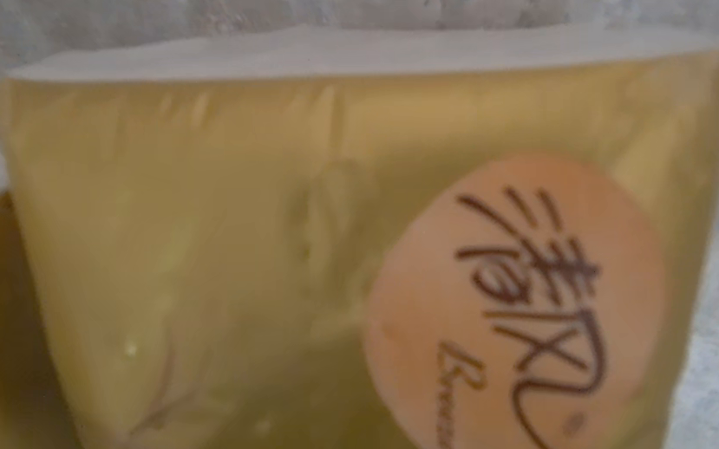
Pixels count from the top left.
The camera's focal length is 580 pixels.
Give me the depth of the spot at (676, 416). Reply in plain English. Roughly 14.7 cm.
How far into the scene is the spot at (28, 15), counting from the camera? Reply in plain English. 12.7 cm.
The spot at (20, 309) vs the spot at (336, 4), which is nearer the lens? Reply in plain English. The closer one is the spot at (20, 309).
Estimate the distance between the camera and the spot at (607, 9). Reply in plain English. About 11.8 cm from the camera.
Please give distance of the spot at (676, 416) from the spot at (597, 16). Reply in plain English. ~9.5 cm
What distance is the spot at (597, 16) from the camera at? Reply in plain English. Estimated at 11.8 cm.
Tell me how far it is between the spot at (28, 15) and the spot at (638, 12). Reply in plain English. About 13.0 cm, straight-line.
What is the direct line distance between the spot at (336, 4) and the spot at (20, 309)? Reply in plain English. About 7.9 cm, straight-line.
